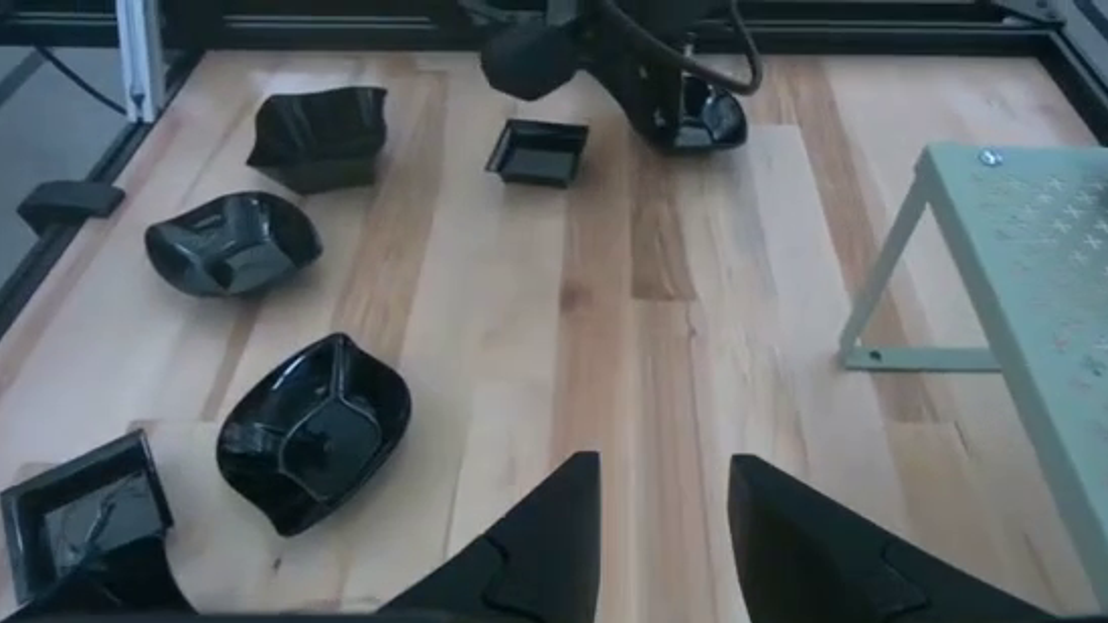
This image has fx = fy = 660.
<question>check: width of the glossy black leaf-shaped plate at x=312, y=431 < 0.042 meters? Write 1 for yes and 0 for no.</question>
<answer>0</answer>
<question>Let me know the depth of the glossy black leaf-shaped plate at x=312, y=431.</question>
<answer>0.331 meters</answer>
